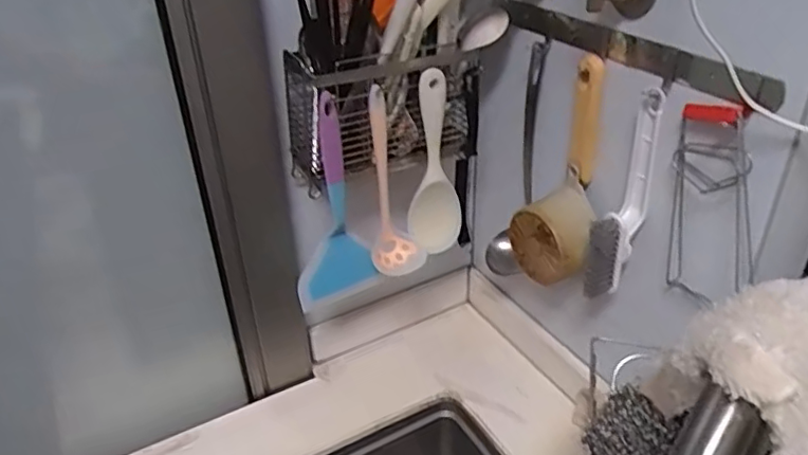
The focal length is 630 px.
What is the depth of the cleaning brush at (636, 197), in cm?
60.7
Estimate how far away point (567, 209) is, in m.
0.614
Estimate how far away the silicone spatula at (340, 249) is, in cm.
68.1
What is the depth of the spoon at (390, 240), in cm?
68.2
